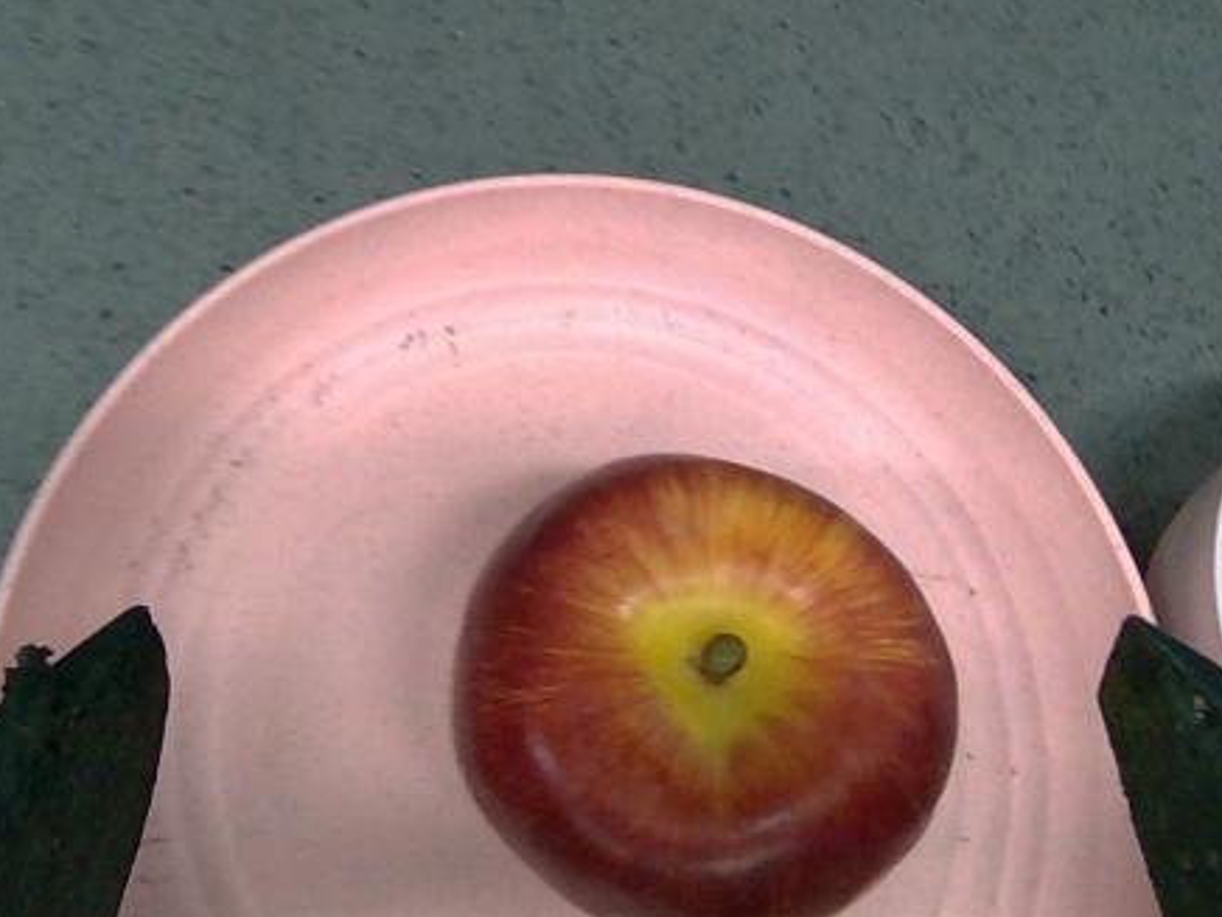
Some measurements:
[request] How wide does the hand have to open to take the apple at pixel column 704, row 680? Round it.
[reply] roughly 3 in
